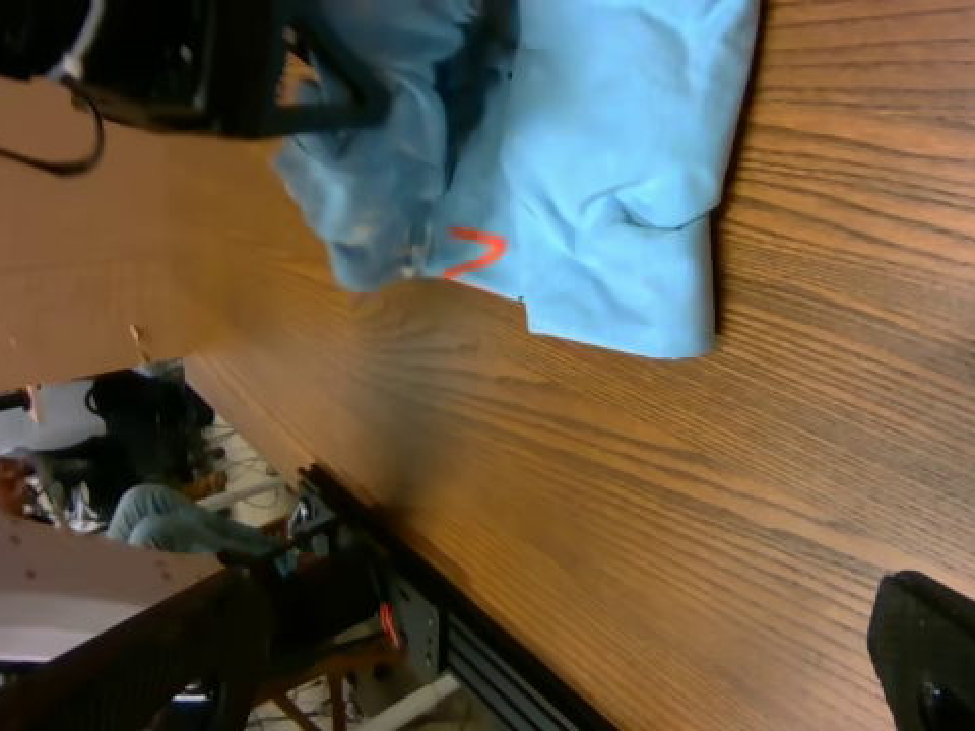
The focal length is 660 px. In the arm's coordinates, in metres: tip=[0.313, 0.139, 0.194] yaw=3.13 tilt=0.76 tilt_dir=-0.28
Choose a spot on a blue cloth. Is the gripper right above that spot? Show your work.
Blue cloth: at (541, 161)
Where the gripper would land: (948, 359)
Offset right in the picture ≈ -0.179 m
Offset up in the picture ≈ 0.074 m
Picture right, in the arm's axes = (cos(yaw), sin(yaw)) = (cos(3.13), sin(3.13)) = (-1.000, 0.012)
Picture up, in the arm's axes = (-sin(yaw), cos(yaw)) = (-0.012, -1.000)
Move = offset right · picture right + offset up · picture up = -0.179 · (-1.000, 0.012) + 0.074 · (-0.012, -1.000) = (0.178, -0.076) m
Goal = tip + move = (0.313, 0.139) + (0.178, -0.076) = (0.491, 0.063) m
Distance to move = √(0.178² + (-0.076)²) = 0.194 m
Lined up (within 0.02 m)? 0.194 ≥ 0.02, so no
